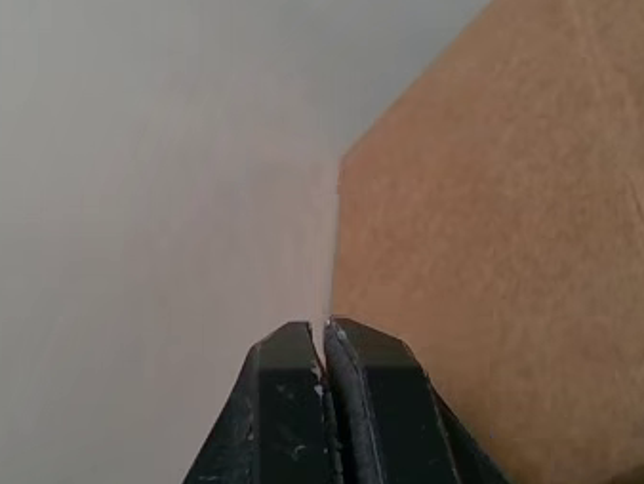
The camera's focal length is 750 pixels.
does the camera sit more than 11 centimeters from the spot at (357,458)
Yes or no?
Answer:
no
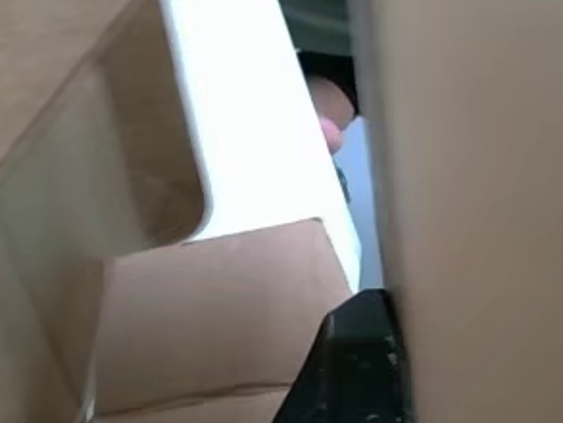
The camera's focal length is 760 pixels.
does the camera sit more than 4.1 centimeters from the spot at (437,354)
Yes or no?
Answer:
yes
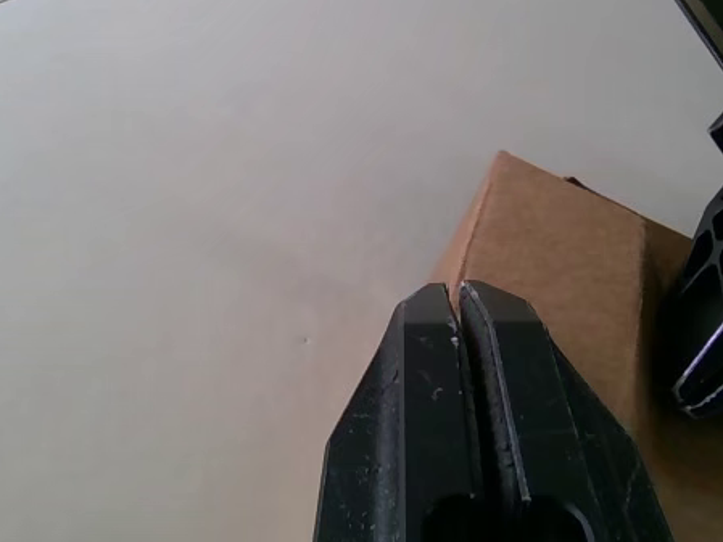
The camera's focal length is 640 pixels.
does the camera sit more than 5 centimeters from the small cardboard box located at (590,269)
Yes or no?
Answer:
yes
